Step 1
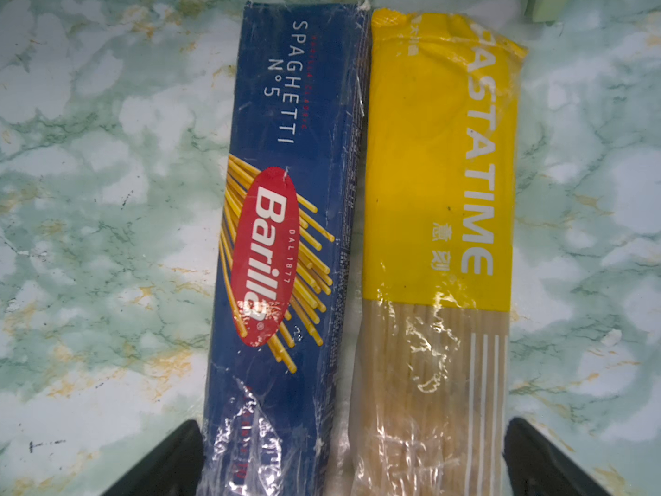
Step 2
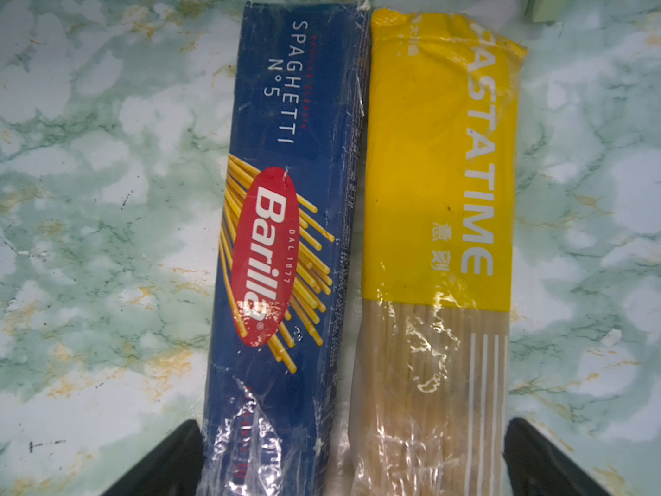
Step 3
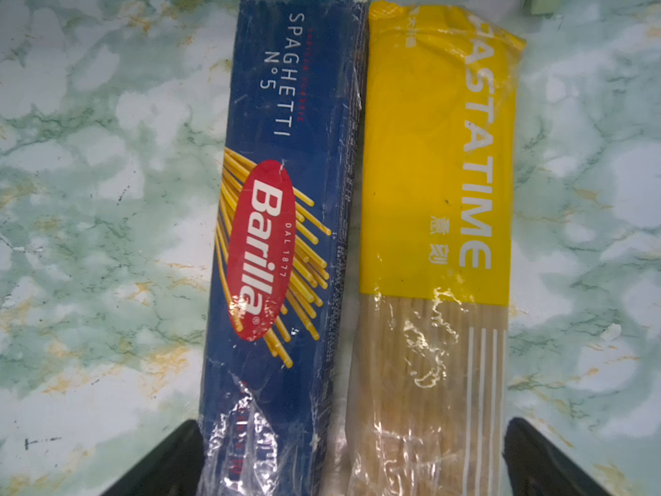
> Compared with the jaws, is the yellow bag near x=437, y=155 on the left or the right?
right
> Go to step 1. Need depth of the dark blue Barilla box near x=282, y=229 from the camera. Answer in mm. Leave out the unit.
155
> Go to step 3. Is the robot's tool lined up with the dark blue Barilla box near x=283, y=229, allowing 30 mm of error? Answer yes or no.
No.
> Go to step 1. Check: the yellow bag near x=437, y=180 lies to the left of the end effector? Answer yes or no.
No.
